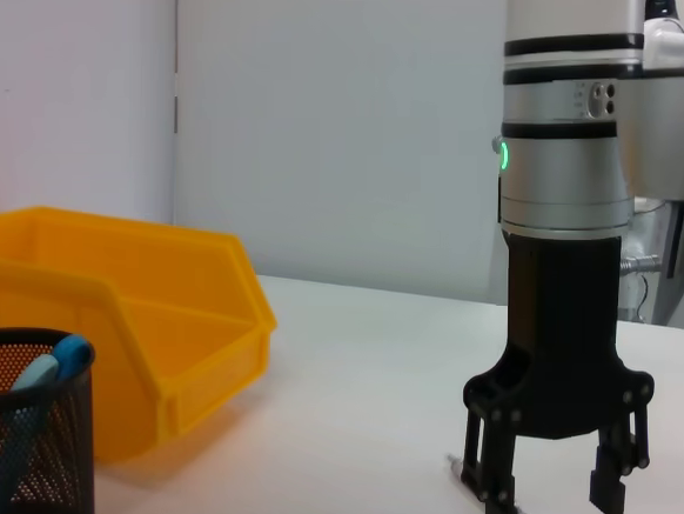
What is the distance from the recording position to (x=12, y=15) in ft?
1.85

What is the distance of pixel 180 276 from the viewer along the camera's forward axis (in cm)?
52.9

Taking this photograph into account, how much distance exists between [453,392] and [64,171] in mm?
403

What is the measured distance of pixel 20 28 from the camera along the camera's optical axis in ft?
1.89

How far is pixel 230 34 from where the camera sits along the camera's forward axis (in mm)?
840

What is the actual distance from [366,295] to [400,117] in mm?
207

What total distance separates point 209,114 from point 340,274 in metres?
0.25

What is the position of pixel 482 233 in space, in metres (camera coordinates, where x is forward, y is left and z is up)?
(0.821, -0.161, 0.027)

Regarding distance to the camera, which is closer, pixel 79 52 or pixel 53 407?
pixel 53 407

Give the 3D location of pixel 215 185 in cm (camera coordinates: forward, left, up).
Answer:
(88.9, 15.7, 8.9)

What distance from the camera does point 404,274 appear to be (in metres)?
0.85

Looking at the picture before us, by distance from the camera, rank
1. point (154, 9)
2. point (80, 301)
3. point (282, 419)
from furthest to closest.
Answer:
1. point (154, 9)
2. point (282, 419)
3. point (80, 301)

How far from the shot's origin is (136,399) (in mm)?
403

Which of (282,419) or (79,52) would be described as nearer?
(282,419)

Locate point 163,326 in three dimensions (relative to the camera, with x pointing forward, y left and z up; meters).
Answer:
(0.538, 0.134, -0.052)

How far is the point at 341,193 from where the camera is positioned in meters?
0.85

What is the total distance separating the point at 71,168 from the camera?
0.68 meters

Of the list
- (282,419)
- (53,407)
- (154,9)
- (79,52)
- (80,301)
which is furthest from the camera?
(154,9)

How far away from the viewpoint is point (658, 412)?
0.55 metres

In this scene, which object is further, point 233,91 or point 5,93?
point 233,91

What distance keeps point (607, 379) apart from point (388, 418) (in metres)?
0.23

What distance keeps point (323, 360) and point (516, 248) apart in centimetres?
33.3

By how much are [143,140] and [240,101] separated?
0.12 metres
